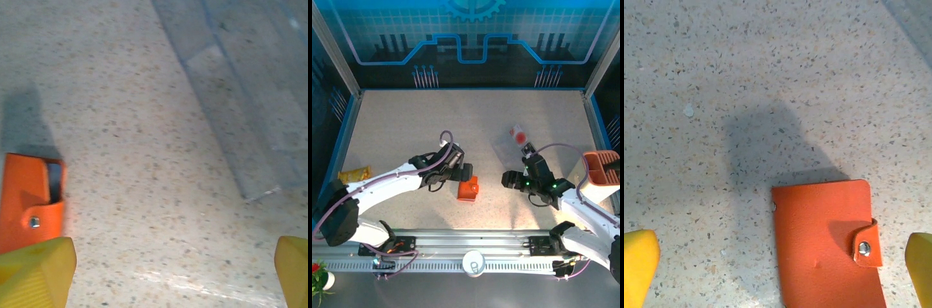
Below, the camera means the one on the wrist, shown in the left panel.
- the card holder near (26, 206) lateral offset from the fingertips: Left 121 mm
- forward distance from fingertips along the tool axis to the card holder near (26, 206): 98 mm
